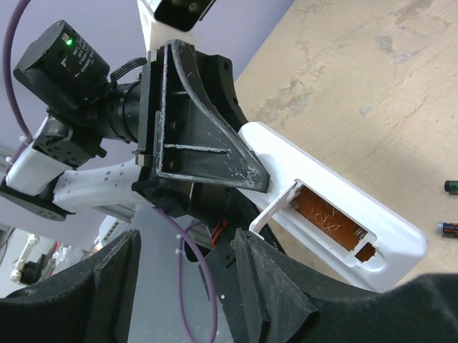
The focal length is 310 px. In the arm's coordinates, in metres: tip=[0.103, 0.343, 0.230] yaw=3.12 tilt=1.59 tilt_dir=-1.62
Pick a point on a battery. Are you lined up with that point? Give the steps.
Battery: pixel (450, 229)
Spot straight below the gripper: (407, 327)
Offset right in the picture ≈ 0.064 m
Offset up in the picture ≈ 0.053 m
Picture right, in the arm's axes = (cos(yaw), sin(yaw)) = (cos(3.12), sin(3.12)) = (-1.000, 0.022)
Picture up, in the arm's axes = (-sin(yaw), cos(yaw)) = (-0.022, -1.000)
Move = offset right * picture right + offset up * picture up = 0.064 * (-1.000, 0.022) + 0.053 * (-0.022, -1.000) = (-0.065, -0.052) m
New position = tip + move = (0.103, 0.343) + (-0.065, -0.052) = (0.038, 0.291) m
Length of the move = sqrt((-0.065)^2 + (-0.052)^2) = 0.083 m
Lined up (within 0.02 m)? 0.083 >= 0.02, so no
